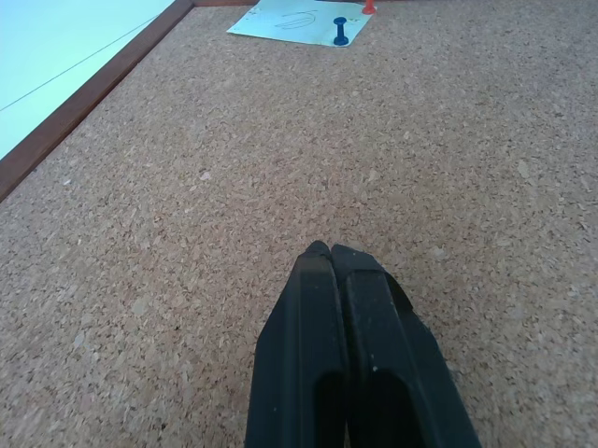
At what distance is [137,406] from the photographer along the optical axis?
0.295ft

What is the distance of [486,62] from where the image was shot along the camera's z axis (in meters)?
0.163

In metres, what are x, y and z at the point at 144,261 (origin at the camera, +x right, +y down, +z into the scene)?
(-0.050, 0.011, 0.117)

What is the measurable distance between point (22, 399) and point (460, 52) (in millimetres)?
210

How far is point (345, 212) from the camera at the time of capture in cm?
12.0

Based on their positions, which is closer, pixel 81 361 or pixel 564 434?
pixel 564 434

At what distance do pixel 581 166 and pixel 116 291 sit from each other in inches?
6.10

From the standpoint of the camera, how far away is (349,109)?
15.4cm

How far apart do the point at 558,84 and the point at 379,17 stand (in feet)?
0.338

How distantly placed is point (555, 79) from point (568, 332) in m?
0.114

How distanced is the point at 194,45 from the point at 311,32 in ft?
0.224

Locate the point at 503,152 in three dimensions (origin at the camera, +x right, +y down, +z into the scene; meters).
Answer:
(0.071, -0.026, 0.127)

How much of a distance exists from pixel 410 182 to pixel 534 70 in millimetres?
88

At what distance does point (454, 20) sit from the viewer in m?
0.192

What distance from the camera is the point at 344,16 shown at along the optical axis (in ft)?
0.691

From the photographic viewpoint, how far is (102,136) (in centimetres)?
16.4

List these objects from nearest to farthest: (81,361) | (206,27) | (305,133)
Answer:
(81,361)
(305,133)
(206,27)

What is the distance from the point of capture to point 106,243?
0.124m

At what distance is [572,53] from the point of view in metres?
0.160

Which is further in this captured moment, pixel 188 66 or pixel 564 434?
pixel 188 66

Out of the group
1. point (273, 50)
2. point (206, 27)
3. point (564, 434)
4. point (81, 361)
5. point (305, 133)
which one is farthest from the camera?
point (206, 27)

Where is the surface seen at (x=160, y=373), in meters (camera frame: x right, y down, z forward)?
(-0.036, 0.038, 0.094)

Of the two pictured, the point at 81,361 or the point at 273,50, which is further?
the point at 273,50
